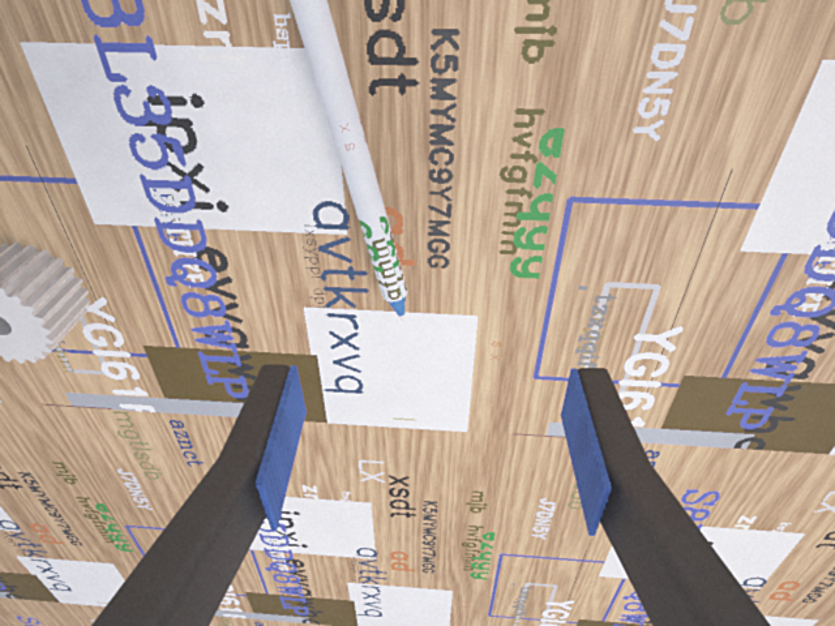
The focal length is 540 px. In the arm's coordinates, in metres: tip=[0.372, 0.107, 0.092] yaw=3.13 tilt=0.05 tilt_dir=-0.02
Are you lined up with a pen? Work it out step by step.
Pen: pixel (351, 145)
Going straight down, the gripper lands at: (444, 230)
Gap right in the image: about -0.026 m
Gap up in the image: about 0.031 m
Image right, in the arm's axes = (cos(yaw), sin(yaw)) = (cos(3.13), sin(3.13)) = (-1.000, 0.012)
Image up, in the arm's axes = (-sin(yaw), cos(yaw)) = (-0.012, -1.000)
Move = gap right * image right + gap up * image up = -0.026 * (-1.000, 0.012) + 0.031 * (-0.012, -1.000) = (0.026, -0.031) m
New position = tip + move = (0.372, 0.107) + (0.026, -0.031) = (0.398, 0.076) m
Length of the move = sqrt(0.026^2 + (-0.031)^2) = 0.040 m
Lined up (within 0.02 m)? 0.040 >= 0.02, so no
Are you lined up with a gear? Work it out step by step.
Gear: pixel (35, 303)
Going straight down, the gripper lands at: (444, 230)
Gap right in the image: about -0.135 m
Gap up in the image: about -0.020 m
Image right, in the arm's axes = (cos(yaw), sin(yaw)) = (cos(3.13), sin(3.13)) = (-1.000, 0.012)
Image up, in the arm's axes = (-sin(yaw), cos(yaw)) = (-0.012, -1.000)
Move = gap right * image right + gap up * image up = -0.135 * (-1.000, 0.012) + (-0.020) * (-0.012, -1.000) = (0.135, 0.018) m
New position = tip + move = (0.372, 0.107) + (0.135, 0.018) = (0.507, 0.125) m
Length of the move = sqrt(0.135^2 + 0.018^2) = 0.136 m
Lined up (within 0.02 m)? 0.136 >= 0.02, so no
